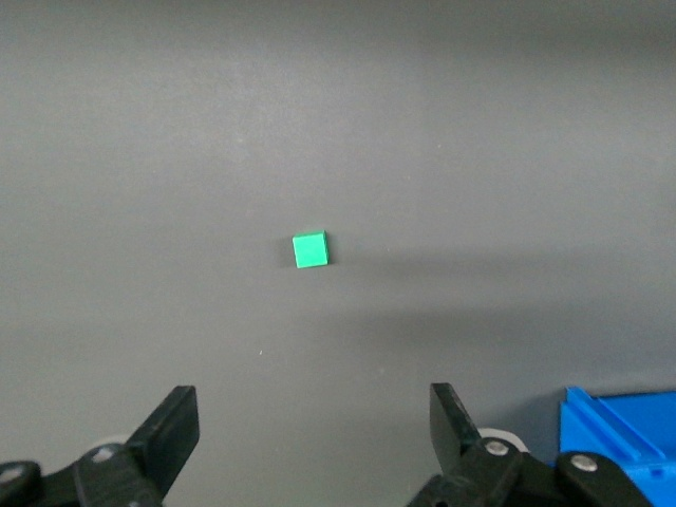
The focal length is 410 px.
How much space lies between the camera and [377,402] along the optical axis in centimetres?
54.4

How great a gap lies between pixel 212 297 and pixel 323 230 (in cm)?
16.4

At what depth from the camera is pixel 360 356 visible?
1.740ft

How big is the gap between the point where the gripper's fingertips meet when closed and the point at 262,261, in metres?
0.357

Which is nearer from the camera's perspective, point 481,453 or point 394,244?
point 481,453

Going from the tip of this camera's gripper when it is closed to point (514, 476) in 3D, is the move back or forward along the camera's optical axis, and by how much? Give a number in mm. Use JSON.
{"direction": "back", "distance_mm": 68}

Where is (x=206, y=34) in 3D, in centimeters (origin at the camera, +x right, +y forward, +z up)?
(-15.0, 45.2, 24.9)

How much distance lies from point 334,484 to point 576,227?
467 millimetres

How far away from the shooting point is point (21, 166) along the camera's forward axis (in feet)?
1.576

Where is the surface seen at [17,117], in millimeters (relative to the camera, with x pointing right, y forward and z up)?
(-374, 469, 162)

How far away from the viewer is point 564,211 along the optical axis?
0.494 metres

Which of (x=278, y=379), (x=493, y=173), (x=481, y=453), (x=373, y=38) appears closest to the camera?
(x=481, y=453)

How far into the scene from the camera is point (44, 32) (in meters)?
0.451

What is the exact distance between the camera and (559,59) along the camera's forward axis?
0.459m

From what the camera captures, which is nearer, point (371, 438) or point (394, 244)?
point (394, 244)

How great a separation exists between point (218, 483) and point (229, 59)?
55.1 cm

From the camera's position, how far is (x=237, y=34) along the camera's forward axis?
0.453m

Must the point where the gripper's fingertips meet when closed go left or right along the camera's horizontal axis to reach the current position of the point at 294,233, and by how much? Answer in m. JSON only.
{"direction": "left", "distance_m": 0.047}

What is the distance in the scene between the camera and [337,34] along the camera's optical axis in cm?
45.3

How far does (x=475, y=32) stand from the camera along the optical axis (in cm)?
45.3

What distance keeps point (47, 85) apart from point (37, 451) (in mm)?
478

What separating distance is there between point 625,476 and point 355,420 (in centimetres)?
48.8

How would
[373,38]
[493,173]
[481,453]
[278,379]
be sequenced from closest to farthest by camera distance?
[481,453] → [373,38] → [493,173] → [278,379]

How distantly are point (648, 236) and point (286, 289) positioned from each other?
1.480ft

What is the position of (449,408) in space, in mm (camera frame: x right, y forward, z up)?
(34, 129, -47)

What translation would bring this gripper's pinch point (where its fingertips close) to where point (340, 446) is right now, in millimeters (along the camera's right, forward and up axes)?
(9, 392, -195)

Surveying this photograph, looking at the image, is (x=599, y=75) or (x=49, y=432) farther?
(x=49, y=432)
